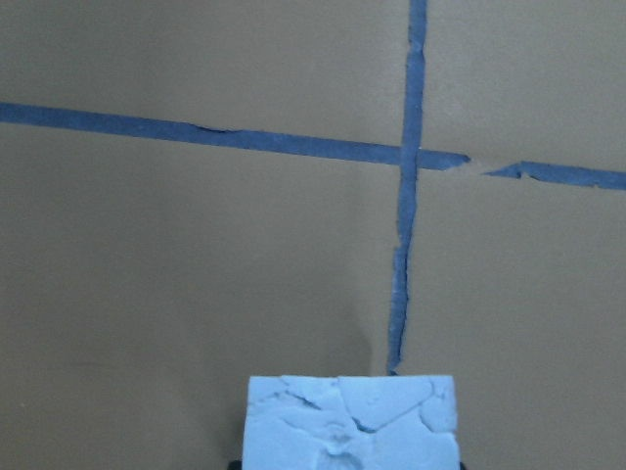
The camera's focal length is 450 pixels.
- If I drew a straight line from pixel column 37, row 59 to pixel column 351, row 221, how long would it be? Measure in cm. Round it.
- ~17cm
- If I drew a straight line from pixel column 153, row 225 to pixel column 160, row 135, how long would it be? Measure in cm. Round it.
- ~4cm
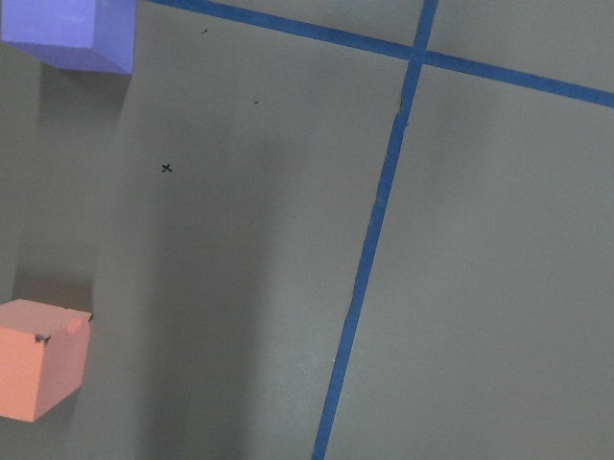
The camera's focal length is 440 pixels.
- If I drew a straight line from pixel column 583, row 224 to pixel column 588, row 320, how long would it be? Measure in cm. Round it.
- ~7cm
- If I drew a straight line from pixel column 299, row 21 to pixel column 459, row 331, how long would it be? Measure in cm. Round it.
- ~26cm
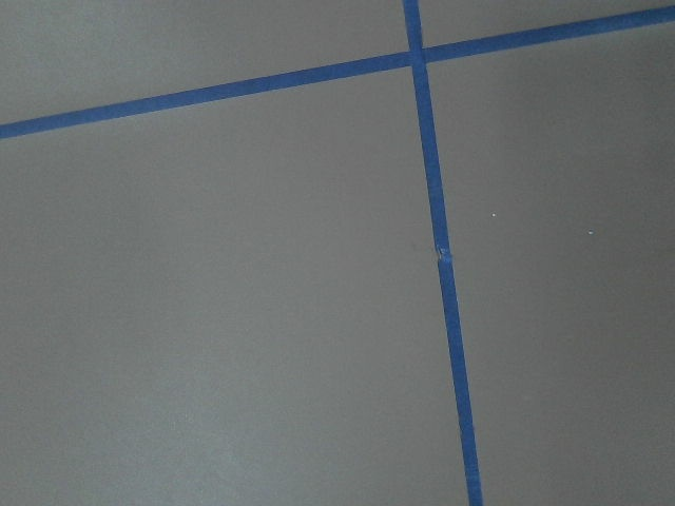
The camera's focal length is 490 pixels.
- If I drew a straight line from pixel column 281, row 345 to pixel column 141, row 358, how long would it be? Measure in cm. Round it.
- ~11cm
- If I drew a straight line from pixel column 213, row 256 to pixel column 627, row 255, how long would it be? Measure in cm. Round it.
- ~29cm
